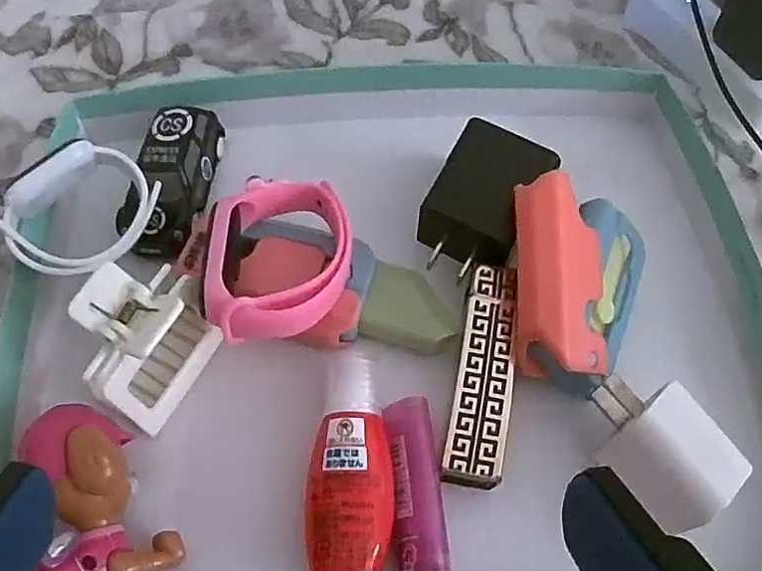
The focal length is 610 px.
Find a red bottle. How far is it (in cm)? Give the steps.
Location: (350, 501)
Opposite edges: (309, 464), (391, 464)
Apparent size = 391 - 309 = 82 px
True size ≈ 2.5 cm
Depth = focal length · true size / apparent size = 610 · 2.5 / 82 = 18.6 cm
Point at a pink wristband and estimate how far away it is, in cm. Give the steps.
Location: (284, 312)
Opposite edges: (206, 258), (349, 266)
Apparent size = √((349 - 206)² + (266 - 258)²) = 143 px
True size ≈ 4.7 cm
Depth = focal length · true size / apparent size = 610 · 4.7 / 143 = 20.0 cm
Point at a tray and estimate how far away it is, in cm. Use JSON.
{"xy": [223, 475], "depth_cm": 20.2}
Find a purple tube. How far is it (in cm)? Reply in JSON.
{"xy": [422, 524], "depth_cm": 17.5}
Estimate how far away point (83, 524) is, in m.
0.173
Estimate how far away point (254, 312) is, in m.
0.188
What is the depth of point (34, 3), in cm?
36.9
